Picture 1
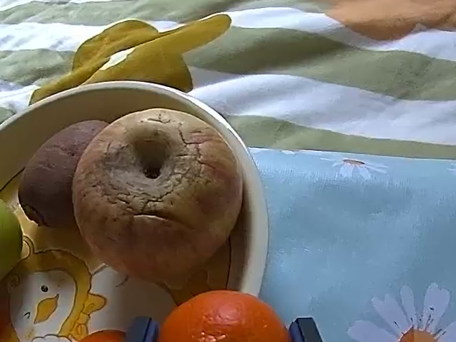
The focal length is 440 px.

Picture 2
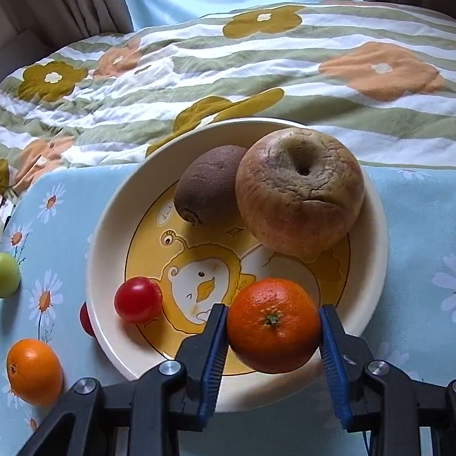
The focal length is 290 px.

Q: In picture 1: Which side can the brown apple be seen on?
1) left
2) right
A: 1) left
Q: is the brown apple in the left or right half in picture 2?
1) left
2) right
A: 2) right
